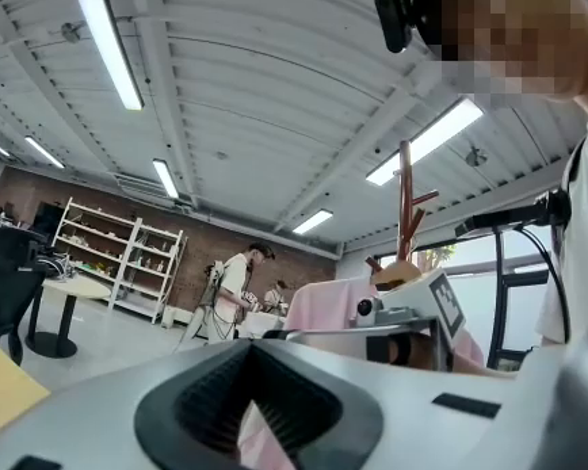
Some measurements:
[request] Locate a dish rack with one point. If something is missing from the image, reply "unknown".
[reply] unknown
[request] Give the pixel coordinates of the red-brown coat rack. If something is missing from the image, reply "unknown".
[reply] [408, 191]
